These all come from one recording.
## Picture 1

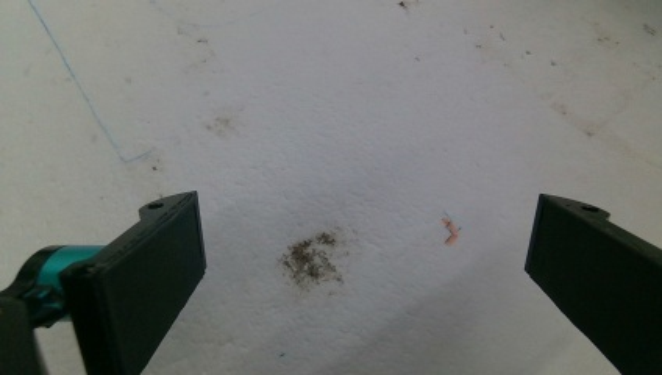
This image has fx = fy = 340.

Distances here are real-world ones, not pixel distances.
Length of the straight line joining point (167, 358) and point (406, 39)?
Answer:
18.1 cm
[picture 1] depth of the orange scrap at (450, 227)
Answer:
13.6 cm
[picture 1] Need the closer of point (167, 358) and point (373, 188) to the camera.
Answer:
Point (167, 358)
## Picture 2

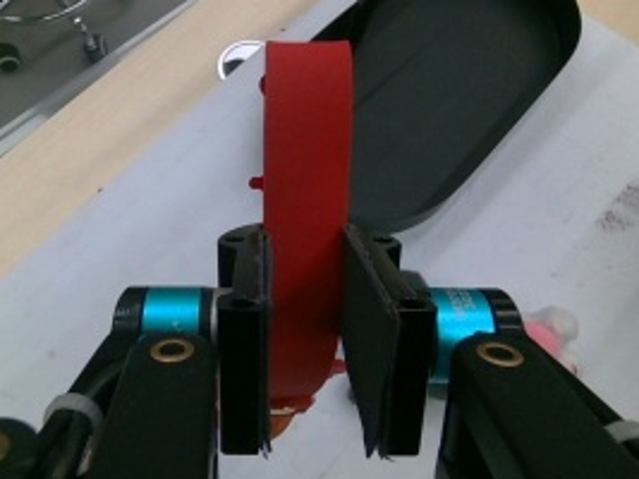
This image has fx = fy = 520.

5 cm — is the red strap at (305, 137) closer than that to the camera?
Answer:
No
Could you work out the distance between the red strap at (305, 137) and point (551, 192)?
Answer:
36.2 cm
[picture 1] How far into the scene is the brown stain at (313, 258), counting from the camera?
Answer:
12.7 cm
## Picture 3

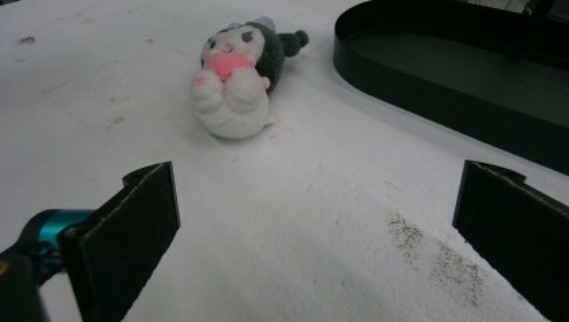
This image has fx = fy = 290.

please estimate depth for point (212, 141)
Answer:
21.2 cm
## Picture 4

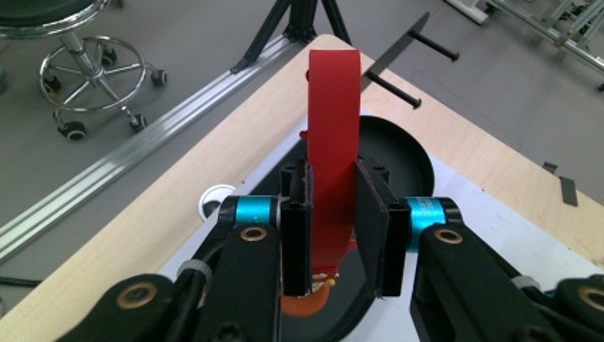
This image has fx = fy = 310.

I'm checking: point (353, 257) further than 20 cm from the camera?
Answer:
Yes
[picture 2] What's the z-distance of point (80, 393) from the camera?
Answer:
6.6 cm
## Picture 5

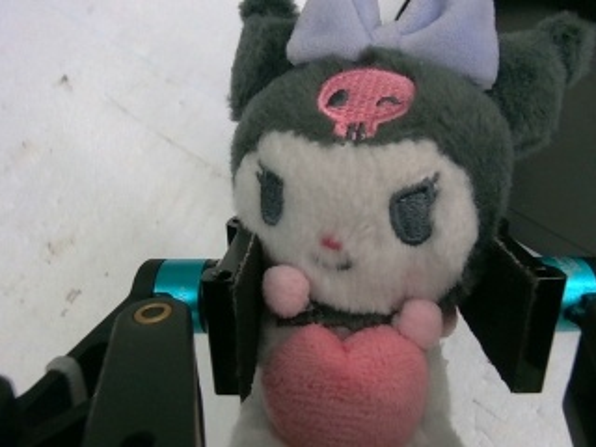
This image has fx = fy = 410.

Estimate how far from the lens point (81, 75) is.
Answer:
27.1 cm
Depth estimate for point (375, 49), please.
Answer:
7.2 cm
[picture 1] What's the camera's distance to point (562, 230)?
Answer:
8.3 cm
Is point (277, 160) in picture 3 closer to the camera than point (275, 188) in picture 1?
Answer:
No
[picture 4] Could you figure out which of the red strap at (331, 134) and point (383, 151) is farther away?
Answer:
Point (383, 151)
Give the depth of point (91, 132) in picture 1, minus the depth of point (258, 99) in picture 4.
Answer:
-31.3 cm
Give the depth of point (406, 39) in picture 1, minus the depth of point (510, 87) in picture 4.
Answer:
-131.0 cm
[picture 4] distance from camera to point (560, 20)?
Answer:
162.0 cm
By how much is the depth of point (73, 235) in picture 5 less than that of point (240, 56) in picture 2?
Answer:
20.6 cm
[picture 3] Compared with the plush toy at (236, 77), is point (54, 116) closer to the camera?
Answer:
No
